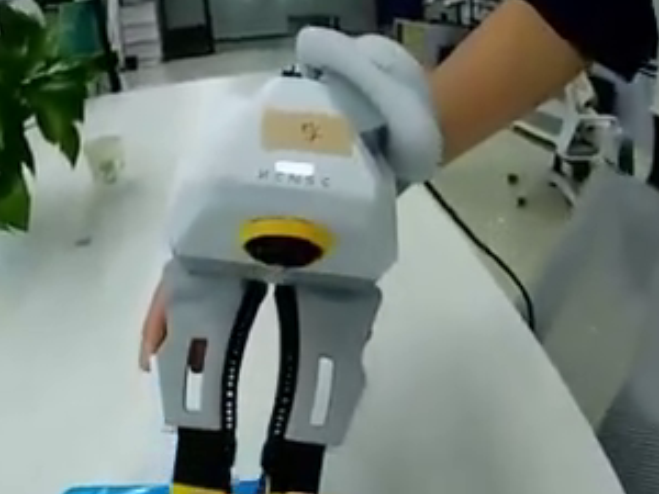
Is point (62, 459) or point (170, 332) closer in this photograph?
point (170, 332)

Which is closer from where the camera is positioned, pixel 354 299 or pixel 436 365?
pixel 354 299

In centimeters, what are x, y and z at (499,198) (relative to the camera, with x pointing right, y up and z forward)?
(97.6, 28.4, 252.0)

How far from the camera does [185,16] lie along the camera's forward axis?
5552 mm

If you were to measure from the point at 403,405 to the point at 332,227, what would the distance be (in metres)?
0.252

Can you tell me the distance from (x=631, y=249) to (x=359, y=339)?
0.305 m

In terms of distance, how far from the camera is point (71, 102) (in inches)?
18.30

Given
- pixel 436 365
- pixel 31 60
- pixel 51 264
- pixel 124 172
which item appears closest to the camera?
pixel 436 365

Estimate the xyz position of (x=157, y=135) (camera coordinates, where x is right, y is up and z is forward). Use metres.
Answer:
(-0.383, 0.262, 0.984)

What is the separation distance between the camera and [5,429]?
11.40 inches

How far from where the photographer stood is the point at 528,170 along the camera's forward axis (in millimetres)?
2896

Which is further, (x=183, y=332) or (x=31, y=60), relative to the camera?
(x=31, y=60)

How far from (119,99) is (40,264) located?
1102 millimetres

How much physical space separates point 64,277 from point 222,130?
459 mm

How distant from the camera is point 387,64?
143mm

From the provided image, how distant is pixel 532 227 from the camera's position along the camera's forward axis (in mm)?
2233

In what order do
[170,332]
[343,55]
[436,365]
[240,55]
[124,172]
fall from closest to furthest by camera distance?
1. [343,55]
2. [170,332]
3. [436,365]
4. [124,172]
5. [240,55]

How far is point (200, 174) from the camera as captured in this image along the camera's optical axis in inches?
4.72

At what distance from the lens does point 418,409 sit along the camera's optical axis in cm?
33.4

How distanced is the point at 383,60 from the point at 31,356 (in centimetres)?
40.8

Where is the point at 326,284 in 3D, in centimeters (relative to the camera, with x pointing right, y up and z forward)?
(-0.1, -1.4, 17.7)

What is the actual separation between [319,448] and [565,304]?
0.331 meters

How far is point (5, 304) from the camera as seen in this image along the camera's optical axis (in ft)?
1.435
